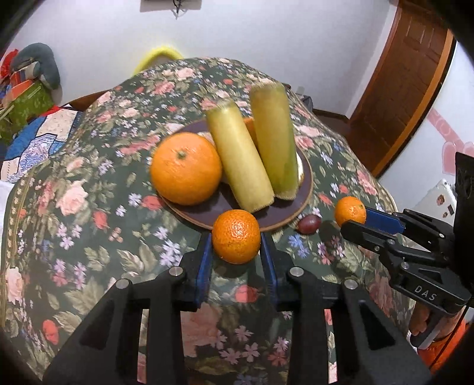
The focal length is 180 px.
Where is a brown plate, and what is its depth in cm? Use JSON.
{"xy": [275, 215], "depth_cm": 17.8}
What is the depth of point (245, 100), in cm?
41.0
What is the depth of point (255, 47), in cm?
109.0
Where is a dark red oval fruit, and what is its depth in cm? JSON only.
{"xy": [310, 224], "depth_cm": 17.3}
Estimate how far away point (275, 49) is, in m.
1.128
